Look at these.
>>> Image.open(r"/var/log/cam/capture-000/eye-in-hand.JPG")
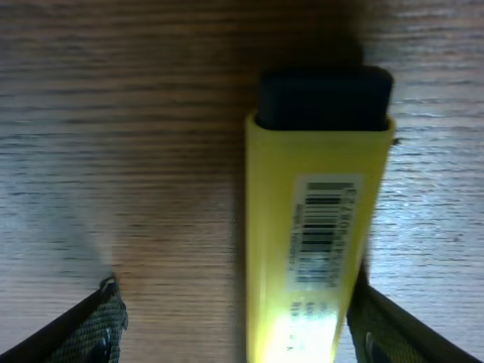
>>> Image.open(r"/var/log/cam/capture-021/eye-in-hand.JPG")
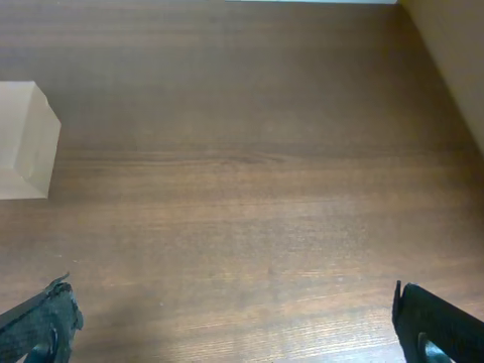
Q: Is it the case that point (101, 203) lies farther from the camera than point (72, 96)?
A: Nope
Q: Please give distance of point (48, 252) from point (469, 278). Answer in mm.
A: 610
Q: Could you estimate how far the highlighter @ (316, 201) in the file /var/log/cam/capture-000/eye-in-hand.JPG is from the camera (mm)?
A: 66
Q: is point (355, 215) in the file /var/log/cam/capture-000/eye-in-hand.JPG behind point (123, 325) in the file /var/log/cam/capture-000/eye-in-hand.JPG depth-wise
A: Nope
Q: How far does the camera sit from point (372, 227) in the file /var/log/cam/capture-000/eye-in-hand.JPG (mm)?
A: 85
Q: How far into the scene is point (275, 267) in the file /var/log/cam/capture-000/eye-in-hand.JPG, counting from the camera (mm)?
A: 74
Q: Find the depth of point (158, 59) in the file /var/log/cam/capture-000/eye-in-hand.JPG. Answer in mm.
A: 64
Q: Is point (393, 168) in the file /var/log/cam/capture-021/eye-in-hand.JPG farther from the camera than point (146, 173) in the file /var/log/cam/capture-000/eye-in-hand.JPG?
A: Yep
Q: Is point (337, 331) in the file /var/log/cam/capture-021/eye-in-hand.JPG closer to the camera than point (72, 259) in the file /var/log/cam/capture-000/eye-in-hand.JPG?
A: Nope
